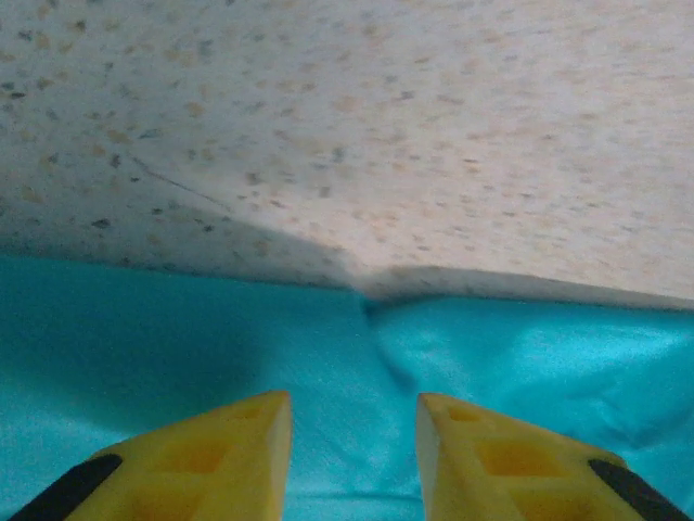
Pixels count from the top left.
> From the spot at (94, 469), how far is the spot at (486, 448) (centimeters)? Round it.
6
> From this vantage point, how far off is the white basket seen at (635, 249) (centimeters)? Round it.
white basket not visible
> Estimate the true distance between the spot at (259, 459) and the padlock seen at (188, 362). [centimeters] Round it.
not visible
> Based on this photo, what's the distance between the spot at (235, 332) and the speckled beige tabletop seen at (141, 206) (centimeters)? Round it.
4
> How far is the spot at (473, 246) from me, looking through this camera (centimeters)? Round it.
16
